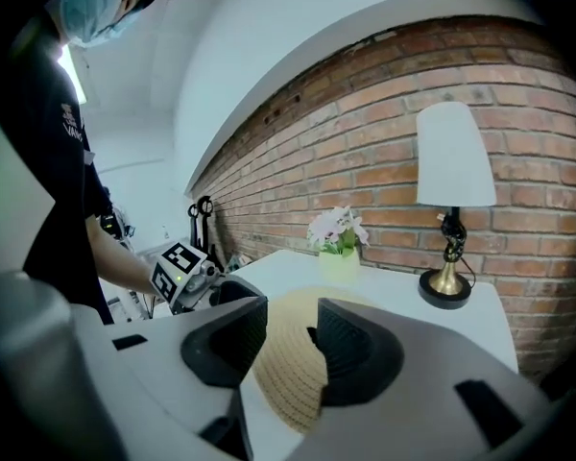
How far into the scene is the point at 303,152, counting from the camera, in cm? ~49.9 cm
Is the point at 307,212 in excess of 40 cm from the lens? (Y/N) Y
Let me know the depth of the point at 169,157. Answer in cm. ~187.4 cm
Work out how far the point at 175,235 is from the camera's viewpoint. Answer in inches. ~78.5 in
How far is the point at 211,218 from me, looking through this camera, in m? ~1.618 m
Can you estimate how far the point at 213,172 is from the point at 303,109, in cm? ~110.0 cm
